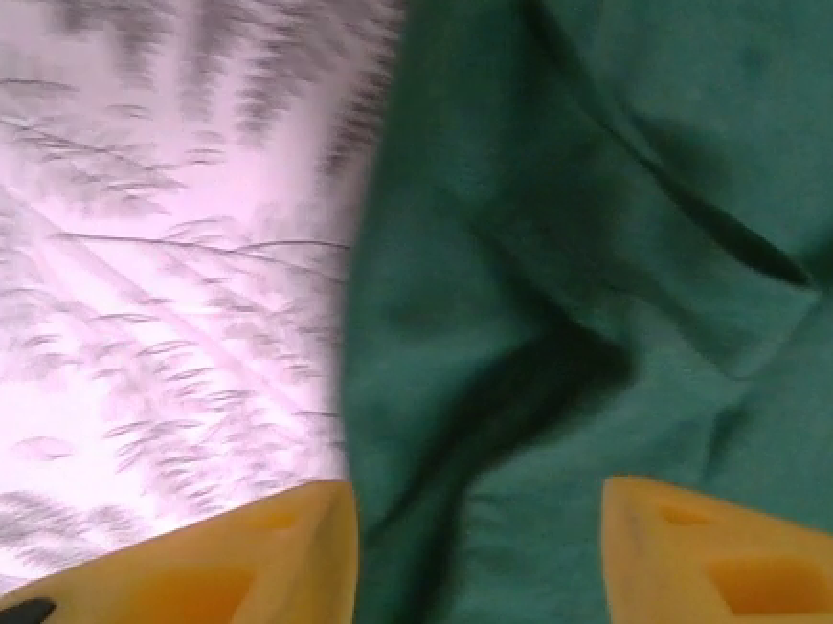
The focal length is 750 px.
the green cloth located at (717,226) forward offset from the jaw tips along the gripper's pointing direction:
77 millimetres
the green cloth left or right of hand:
right
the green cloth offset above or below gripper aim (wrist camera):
up: 4 millimetres
